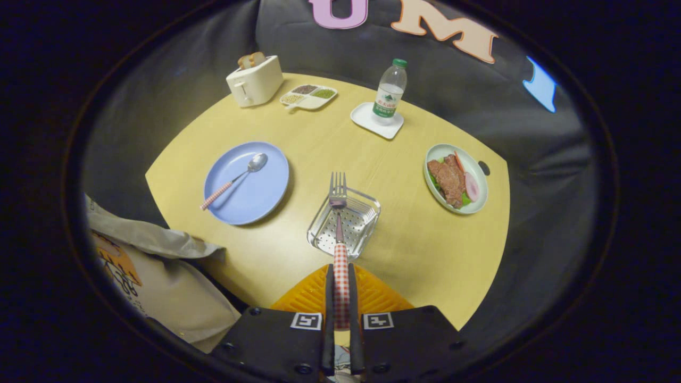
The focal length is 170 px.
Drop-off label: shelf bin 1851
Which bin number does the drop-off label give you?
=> The label gives bin 1851.
Of the two, the surface at 295,129 and the meat plate at 456,178, which one is farther back?
=> It's the surface at 295,129.
Work out how far the surface at 209,216 is from the camera's viewpoint. No need to be exact.
=> It's about 0.31 metres away.
Distance from camera: which is greater, the surface at 405,234 or the surface at 369,74?
=> Farther: the surface at 369,74
What's the camera's distance to the blue plate at 266,199? No need to be exact.
=> Around 0.33 metres.
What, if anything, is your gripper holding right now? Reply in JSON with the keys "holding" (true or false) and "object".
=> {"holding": true, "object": "fork"}
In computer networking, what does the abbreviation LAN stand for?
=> Local area network
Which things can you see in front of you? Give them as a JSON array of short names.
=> ["table", "toaster", "divided dish", "bottle", "white tray", "blue plate", "spoon", "fork", "wire basket", "plate of food", "bag", "colorful letters"]
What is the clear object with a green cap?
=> A plastic bottle
